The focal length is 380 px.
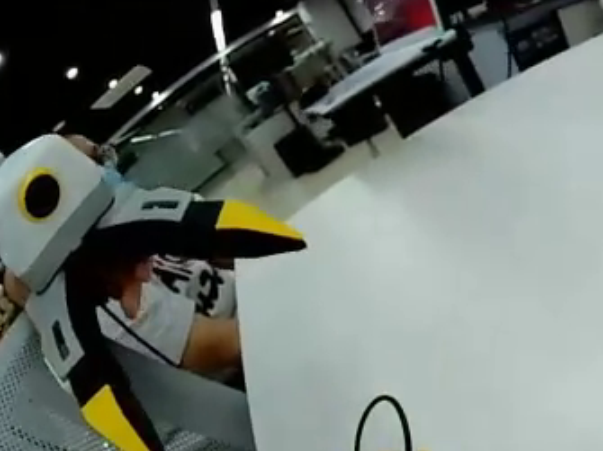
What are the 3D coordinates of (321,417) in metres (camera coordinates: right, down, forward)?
(0.007, 0.116, 0.211)

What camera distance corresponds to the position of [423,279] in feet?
0.85

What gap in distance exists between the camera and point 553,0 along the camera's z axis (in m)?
1.55

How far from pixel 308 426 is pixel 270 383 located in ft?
0.21

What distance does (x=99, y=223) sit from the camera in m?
0.20

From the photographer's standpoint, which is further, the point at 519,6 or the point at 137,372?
the point at 519,6

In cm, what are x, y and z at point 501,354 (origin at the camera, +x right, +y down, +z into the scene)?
(10.1, 6.7, 16.7)

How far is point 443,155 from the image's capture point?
1.403 feet

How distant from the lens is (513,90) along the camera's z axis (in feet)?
1.65

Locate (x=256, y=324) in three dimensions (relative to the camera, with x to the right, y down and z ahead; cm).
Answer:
(-4.6, 9.3, 35.8)

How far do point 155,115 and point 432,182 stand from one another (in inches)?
227.63

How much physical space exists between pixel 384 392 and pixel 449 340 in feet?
0.16

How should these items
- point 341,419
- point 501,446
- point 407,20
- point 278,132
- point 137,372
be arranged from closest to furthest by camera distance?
point 501,446 < point 341,419 < point 137,372 < point 407,20 < point 278,132

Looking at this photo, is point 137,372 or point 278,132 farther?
point 278,132

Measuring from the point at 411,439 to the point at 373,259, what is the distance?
0.18 m

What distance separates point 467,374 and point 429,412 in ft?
0.09

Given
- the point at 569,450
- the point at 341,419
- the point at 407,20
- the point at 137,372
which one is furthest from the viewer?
the point at 407,20

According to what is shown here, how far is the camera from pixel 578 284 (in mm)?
168

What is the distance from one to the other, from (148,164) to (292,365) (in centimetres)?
573.4

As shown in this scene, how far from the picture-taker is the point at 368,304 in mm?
275

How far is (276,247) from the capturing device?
0.19 metres

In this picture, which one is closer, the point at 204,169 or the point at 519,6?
the point at 519,6

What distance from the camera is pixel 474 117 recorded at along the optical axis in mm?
488
